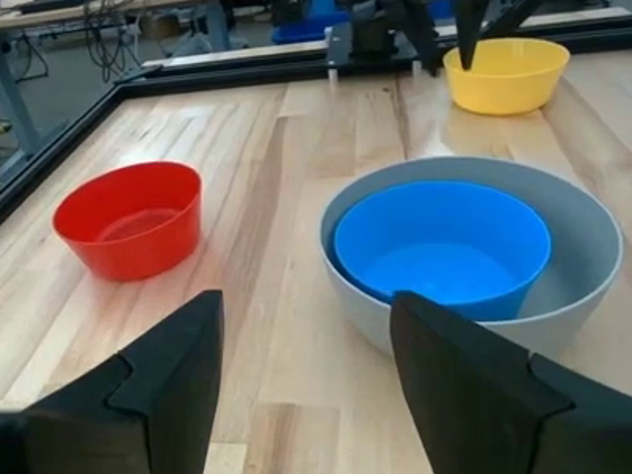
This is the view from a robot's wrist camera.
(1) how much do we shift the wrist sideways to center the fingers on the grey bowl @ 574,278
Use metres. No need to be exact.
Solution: 0.17 metres to the right
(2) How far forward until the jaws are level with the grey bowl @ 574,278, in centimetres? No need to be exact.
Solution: about 16 centimetres
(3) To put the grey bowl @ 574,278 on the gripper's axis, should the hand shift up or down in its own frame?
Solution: down
